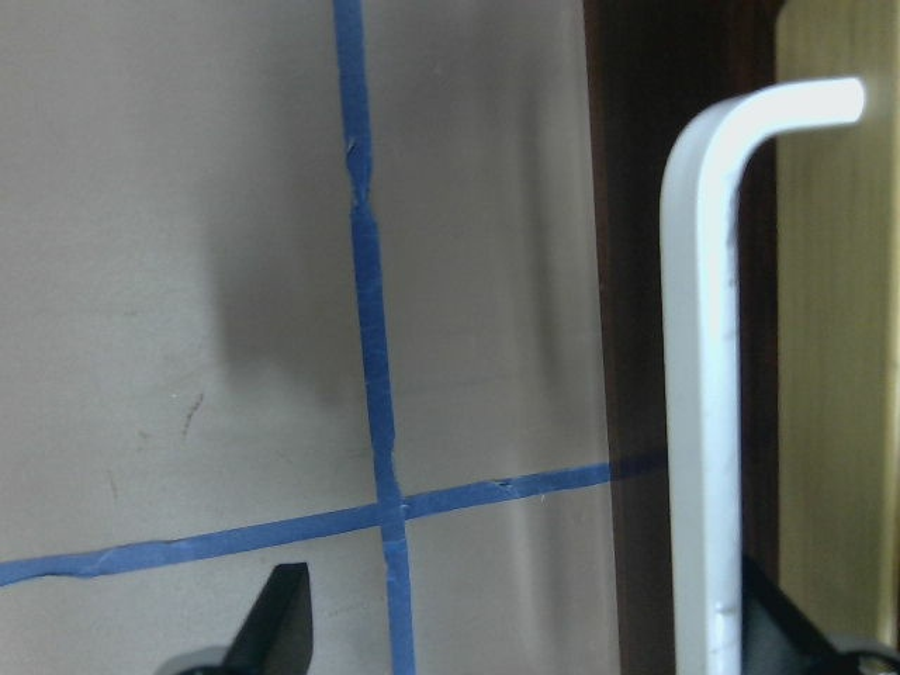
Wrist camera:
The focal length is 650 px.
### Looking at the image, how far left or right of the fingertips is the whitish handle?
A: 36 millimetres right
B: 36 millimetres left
A: 36 millimetres right

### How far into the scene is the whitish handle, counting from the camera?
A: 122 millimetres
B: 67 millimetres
A: 122 millimetres

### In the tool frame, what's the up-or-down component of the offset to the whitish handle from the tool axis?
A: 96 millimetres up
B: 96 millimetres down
A: 96 millimetres up

